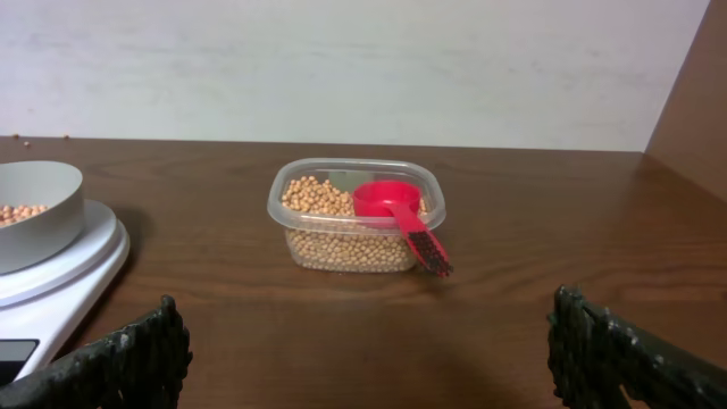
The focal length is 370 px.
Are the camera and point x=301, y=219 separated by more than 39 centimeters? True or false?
False
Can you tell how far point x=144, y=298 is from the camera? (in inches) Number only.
12.3
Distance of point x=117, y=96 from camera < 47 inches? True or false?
True
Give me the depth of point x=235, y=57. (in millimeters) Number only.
533
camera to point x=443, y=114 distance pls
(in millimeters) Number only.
595
